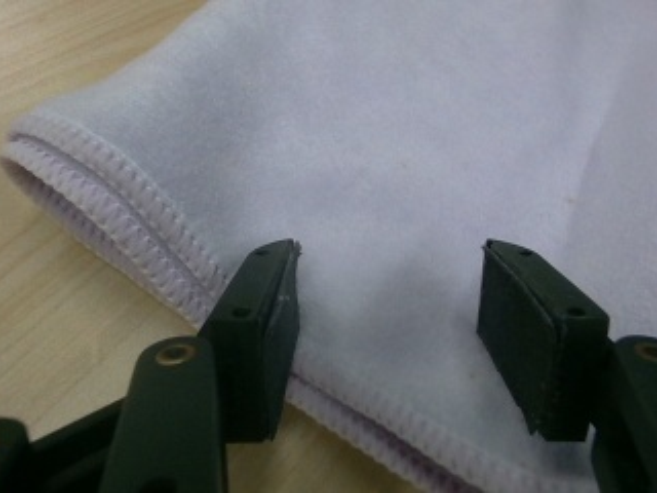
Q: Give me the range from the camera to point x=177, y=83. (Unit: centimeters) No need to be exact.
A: Approximately 10 centimeters.
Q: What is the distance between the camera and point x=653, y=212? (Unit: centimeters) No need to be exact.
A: Approximately 16 centimeters.
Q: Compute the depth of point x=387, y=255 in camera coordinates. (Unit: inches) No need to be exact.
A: Approximately 4 inches.
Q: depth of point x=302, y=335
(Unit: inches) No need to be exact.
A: Approximately 4 inches.
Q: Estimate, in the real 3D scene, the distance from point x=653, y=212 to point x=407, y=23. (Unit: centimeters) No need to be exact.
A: Approximately 12 centimeters.
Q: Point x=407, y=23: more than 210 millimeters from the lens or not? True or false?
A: False.
